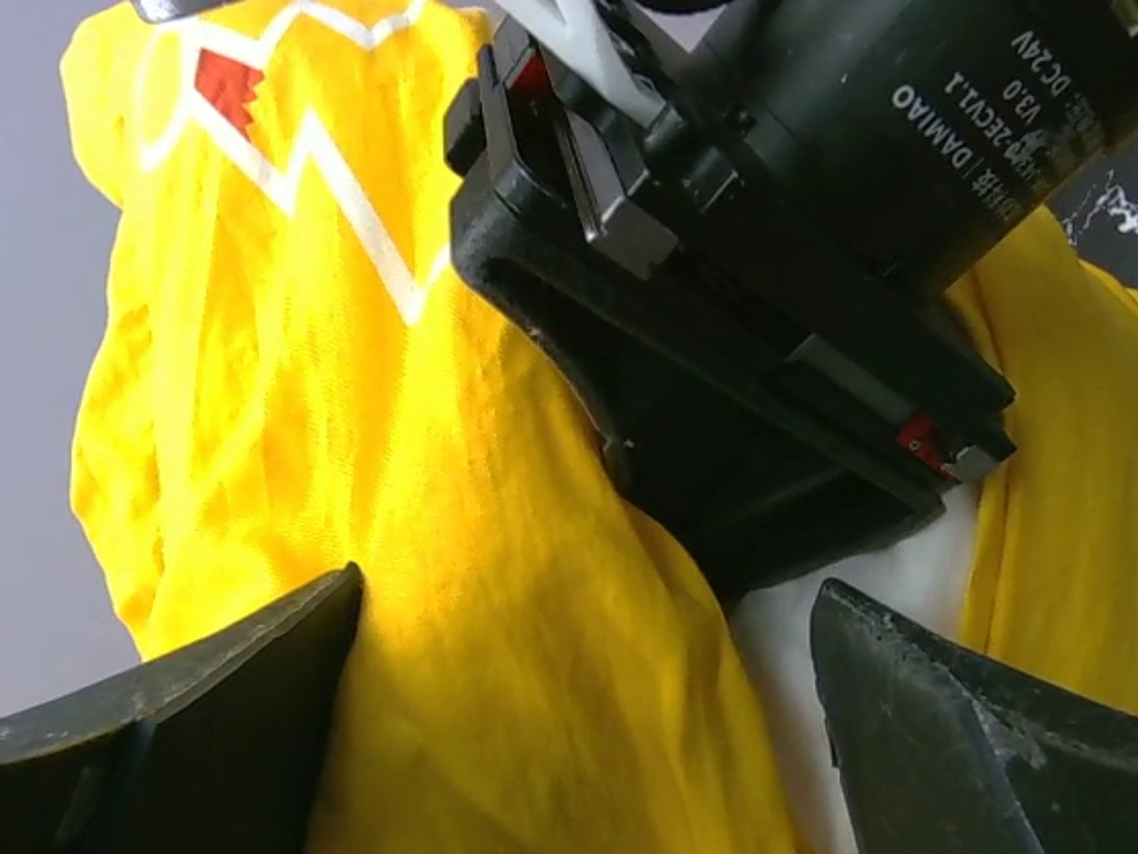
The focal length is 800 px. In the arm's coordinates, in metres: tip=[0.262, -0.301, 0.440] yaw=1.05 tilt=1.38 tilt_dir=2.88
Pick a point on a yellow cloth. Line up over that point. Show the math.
Yellow cloth: pixel (554, 801)
Going straight down, the gripper lands at: (586, 597)
Gap right in the picture ≈ 0.009 m (as if seen from straight overhead; perspective puts the point's pixel left of the landing spot)
Gap up in the picture ≈ -0.036 m
Picture right, in the arm's axes = (cos(yaw), sin(yaw)) = (cos(1.05), sin(1.05)) = (0.498, 0.867)
Picture up, in the arm's axes = (-sin(yaw), cos(yaw)) = (-0.867, 0.498)
Move = gap right × picture right + gap up × picture up = 0.009 × (0.498, 0.867) + (-0.036) × (-0.867, 0.498) = (0.036, -0.010) m
Target = tip + move = (0.262, -0.301) + (0.036, -0.010) = (0.298, -0.311) m
Length of the move = √(0.036² + (-0.010)²) = 0.037 m
Lined up before the move (within 0.02 m)? 0.037 ≥ 0.02, so no
